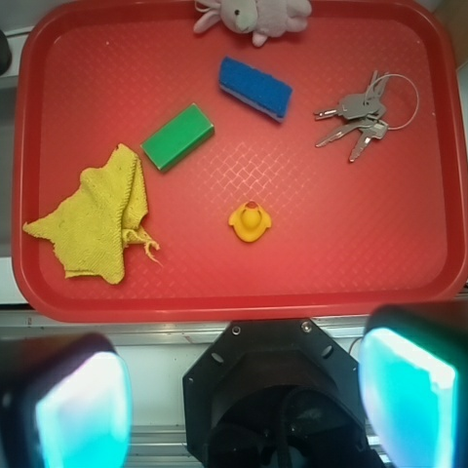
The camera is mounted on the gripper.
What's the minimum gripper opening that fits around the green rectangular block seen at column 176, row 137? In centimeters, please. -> Around 3.1 centimeters
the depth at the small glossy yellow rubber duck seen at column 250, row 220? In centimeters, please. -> Around 25.6 centimeters
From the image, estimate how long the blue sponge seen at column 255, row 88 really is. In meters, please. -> Around 0.068 meters
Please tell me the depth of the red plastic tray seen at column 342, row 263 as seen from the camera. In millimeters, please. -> Around 278 millimeters
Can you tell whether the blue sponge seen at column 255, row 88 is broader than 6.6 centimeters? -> No
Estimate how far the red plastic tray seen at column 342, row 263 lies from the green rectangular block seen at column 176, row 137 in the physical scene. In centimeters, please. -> Around 17.7 centimeters
